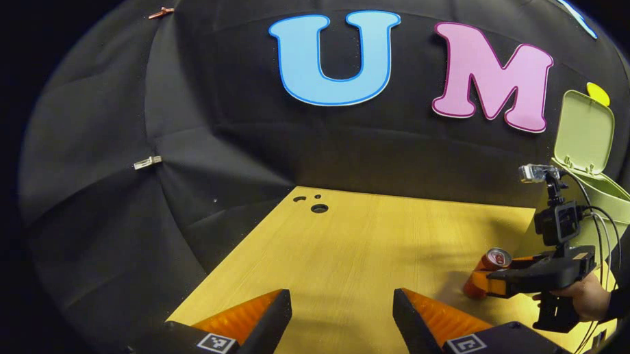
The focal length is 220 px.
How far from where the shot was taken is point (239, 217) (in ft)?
2.566

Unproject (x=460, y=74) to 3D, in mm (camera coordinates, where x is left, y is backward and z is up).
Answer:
(-343, -397, 299)

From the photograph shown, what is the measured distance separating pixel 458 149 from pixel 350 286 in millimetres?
485

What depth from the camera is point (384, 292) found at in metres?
0.351

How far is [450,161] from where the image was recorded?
1.749 feet

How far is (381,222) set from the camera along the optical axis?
56.6 cm

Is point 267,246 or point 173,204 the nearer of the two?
point 267,246

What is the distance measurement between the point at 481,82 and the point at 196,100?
0.833 meters

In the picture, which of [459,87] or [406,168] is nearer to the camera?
[459,87]

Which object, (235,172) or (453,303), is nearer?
(453,303)

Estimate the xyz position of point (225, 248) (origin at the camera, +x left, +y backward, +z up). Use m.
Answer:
(0.345, -0.741, -0.295)

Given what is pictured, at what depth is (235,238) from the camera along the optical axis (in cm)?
75.7

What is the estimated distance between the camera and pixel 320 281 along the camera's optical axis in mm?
398

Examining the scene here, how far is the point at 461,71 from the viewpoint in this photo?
0.391 metres

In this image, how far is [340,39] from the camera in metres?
0.442

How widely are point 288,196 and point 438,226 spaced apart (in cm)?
48.8

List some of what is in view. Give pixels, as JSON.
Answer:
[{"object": "bin", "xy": [605, 198]}]

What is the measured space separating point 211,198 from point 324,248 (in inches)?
18.57
